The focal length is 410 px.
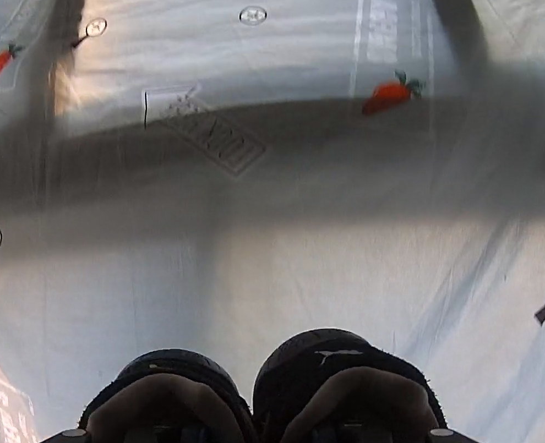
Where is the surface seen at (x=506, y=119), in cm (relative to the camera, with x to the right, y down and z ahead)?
(23.0, -11.3, 35.8)

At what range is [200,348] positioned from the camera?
13.59 inches

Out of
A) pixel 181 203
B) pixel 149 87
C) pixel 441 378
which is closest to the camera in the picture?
pixel 441 378

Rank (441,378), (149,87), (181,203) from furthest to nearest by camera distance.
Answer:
(149,87) → (181,203) → (441,378)

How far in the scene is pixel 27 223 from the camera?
1.300ft

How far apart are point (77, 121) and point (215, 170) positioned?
0.601 ft

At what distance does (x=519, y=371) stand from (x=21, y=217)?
1.755 ft

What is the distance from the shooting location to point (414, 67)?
1.276 feet

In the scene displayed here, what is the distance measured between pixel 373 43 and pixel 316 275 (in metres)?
0.26

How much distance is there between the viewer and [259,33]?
0.43m

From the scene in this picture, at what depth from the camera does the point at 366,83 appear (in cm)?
39.0

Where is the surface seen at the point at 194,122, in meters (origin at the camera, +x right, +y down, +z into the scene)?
(-0.076, -0.101, 0.400)

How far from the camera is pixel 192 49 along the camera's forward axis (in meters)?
0.43

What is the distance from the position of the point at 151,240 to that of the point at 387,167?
225 mm

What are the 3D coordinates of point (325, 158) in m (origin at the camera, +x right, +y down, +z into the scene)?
(0.048, -0.058, 0.370)

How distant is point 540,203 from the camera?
338 mm

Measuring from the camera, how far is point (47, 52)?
0.46 m

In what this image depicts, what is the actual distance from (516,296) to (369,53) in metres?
0.28

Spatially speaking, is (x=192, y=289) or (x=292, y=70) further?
(x=292, y=70)

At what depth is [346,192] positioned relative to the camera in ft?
1.18

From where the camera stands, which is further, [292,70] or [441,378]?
[292,70]

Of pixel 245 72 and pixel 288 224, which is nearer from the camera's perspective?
pixel 288 224

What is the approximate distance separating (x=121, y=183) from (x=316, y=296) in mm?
218
